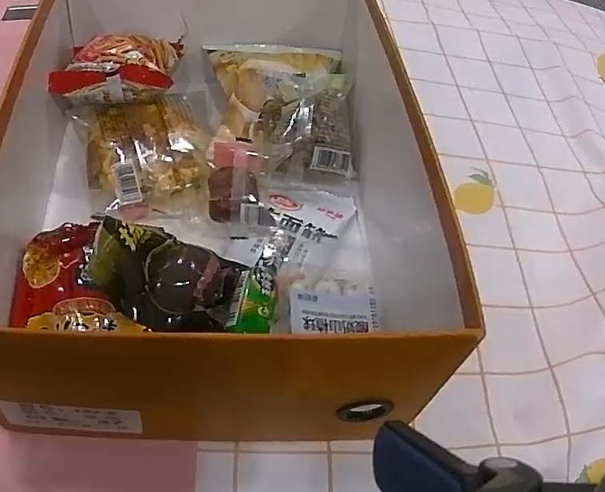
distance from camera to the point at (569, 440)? About 12.4 inches.
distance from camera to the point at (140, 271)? About 11.5 inches.
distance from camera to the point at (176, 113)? About 15.3 inches.
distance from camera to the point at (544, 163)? About 18.3 inches.
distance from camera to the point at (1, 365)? About 8.3 inches.
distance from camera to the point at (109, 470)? About 10.6 inches.
